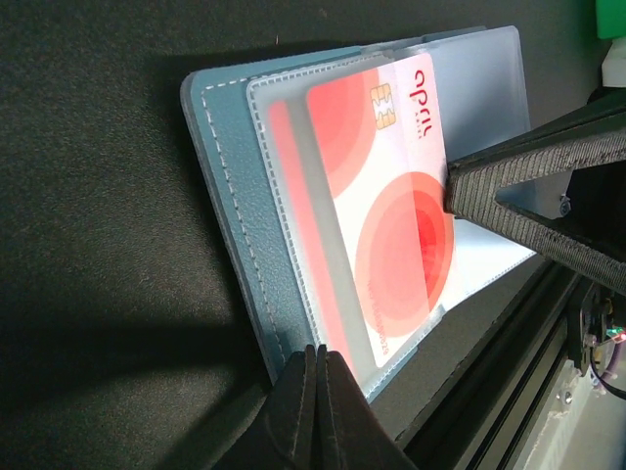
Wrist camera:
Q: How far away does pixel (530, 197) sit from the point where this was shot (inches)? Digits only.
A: 6
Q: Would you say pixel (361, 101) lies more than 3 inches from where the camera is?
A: yes
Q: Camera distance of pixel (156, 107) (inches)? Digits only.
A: 3
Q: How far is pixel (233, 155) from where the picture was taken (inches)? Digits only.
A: 3
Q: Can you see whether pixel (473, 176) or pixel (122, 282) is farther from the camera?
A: pixel (473, 176)
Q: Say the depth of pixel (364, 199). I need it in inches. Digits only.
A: 4
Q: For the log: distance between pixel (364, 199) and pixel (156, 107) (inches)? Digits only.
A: 2
